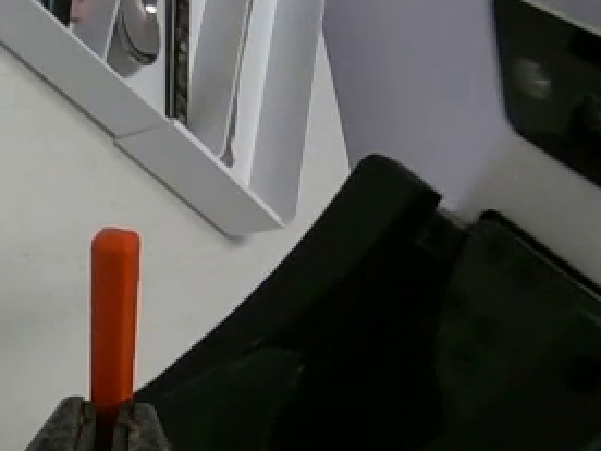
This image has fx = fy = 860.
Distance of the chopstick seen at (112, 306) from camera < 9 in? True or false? true
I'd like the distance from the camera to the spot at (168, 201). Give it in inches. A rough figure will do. 21 in
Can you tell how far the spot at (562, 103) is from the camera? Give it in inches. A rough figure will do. 8 in
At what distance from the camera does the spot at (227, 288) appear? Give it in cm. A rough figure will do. 57 cm
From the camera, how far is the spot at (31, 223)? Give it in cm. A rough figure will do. 42 cm
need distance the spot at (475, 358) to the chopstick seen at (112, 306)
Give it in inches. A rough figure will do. 4 in
